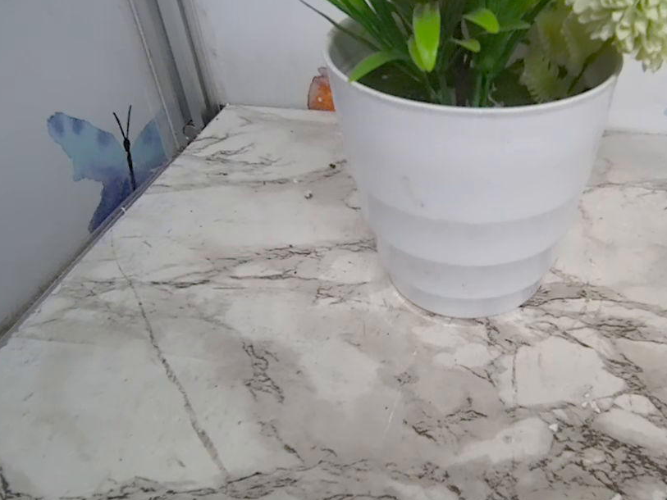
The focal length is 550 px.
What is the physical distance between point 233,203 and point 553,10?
234 millimetres

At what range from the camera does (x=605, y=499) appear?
0.191 metres

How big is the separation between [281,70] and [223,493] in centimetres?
37.4

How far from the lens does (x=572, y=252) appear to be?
0.302 meters

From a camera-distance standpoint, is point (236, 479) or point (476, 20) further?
point (236, 479)

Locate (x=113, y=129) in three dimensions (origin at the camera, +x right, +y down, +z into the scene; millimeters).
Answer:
(-158, -83, 482)

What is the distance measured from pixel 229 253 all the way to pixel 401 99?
17.0 centimetres

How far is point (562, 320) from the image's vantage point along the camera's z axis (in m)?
0.263

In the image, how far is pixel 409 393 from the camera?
0.802 ft

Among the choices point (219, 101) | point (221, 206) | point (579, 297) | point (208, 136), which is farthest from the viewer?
point (219, 101)

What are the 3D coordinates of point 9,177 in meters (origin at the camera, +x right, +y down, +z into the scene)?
(-0.189, -0.039, 0.402)

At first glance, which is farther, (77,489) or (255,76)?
(255,76)

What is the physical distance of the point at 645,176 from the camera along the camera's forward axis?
35.2 centimetres

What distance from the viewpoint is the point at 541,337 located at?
0.257m

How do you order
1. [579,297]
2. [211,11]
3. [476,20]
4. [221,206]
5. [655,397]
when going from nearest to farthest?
[476,20]
[655,397]
[579,297]
[221,206]
[211,11]

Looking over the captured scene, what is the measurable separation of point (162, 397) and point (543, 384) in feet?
0.557

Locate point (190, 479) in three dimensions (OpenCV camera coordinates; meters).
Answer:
(-0.053, 0.085, 0.231)

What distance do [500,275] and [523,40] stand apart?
97mm

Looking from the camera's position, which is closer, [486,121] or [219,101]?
[486,121]

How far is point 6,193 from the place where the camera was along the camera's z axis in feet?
1.315

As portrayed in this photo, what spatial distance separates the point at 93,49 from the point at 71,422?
0.289 meters

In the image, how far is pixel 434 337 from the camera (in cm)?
26.8

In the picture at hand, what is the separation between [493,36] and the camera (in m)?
0.212
